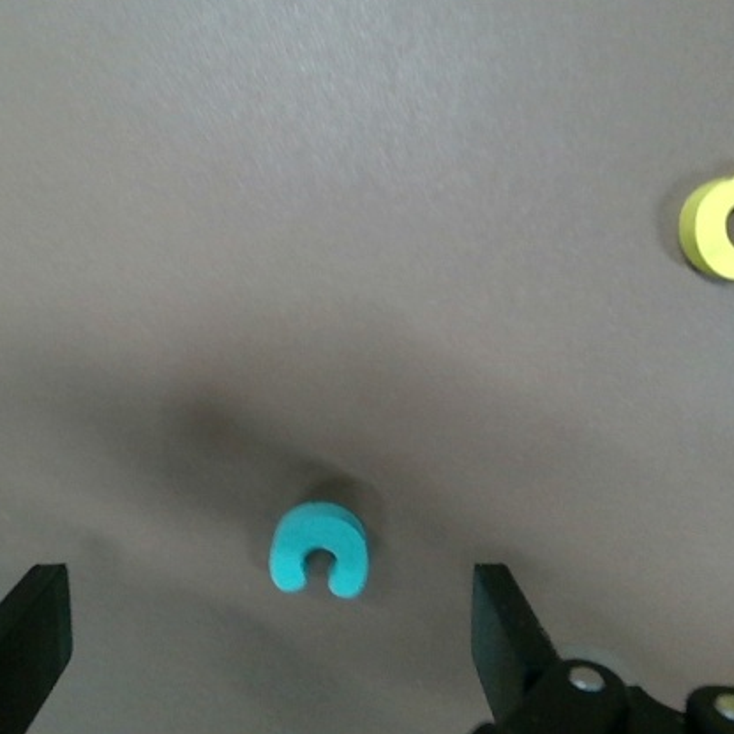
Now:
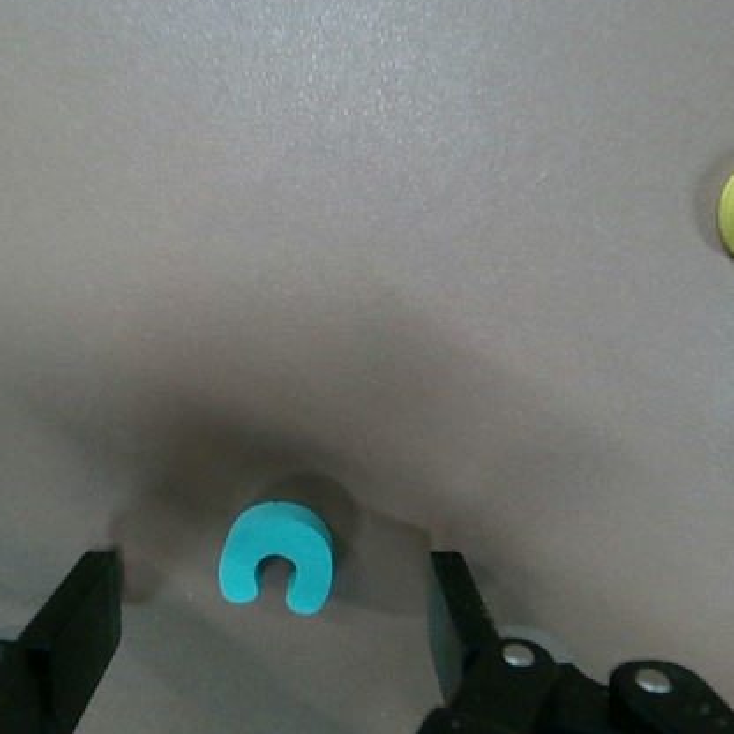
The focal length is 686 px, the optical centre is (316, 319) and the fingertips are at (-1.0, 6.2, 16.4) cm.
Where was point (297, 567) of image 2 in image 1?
[337, 558]
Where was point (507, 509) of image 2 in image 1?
[515, 498]
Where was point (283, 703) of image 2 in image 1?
[331, 677]
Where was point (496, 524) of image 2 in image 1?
[507, 512]
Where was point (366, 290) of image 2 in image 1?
[378, 316]
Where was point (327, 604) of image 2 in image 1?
[365, 589]
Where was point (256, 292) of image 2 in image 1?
[274, 319]
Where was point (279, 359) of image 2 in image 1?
[306, 378]
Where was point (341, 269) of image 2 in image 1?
[354, 299]
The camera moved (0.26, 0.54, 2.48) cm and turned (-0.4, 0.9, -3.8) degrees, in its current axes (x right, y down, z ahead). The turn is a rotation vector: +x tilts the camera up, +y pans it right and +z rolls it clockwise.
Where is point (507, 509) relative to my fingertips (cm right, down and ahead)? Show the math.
Match in image 1: (515, 498)
Lens distortion: small
With the camera's turn undone = (515, 498) rotated by (0.4, -0.9, 3.8) degrees = (491, 504)
Parallax in x = 491 - 507 = -16 px
Pixels from centre = 491 - 316 = 175 px
Depth = (focal length * move right - pixels from centre * move ahead) / parallax = (686 * 0.26 - 175 * 2.48) / (-16) = (178.36 - 434) / (-16) = -255.64 / (-16) = 16.0 cm
Right of the camera = (x - centre x) * depth / focal length = (507 - 316) * 16.0 / 686 = 4.5 cm
Down from the camera = (y - centre y) * depth / focal length = (509 - 319) * 16.0 / 686 = 4.4 cm
Offset = (right, down, depth) - fingertips = (4.5, 4.4, 16.0) - (-1.0, 6.2, 16.4) = (5.5, -1.8, -0.4) cm
Between the fingers? no
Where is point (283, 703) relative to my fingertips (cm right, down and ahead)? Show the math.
Match in image 1: (331, 677)
Lens distortion: small
With the camera's turn undone = (331, 677) rotated by (0.4, -0.9, 3.8) degrees = (297, 671)
Parallax in y = 671 - 703 = -32 px
Pixels from centre = 671 - 319 = 352 px
Depth = (focal length * move down - pixels from centre * move ahead) / parallax = (686 * 0.54 - 352 * 2.48) / (-32) = (370.44 - 872.96) / (-32) = -502.52 / (-32) = 15.7 cm
Right of the camera = (x - centre x) * depth / focal length = (283 - 316) * 15.7 / 686 = -0.8 cm
Down from the camera = (y - centre y) * depth / focal length = (703 - 319) * 15.7 / 686 = 8.8 cm
Offset = (right, down, depth) - fingertips = (-0.8, 8.8, 15.7) - (-1.0, 6.2, 16.4) = (0.2, 2.6, -0.7) cm
Between the fingers? no
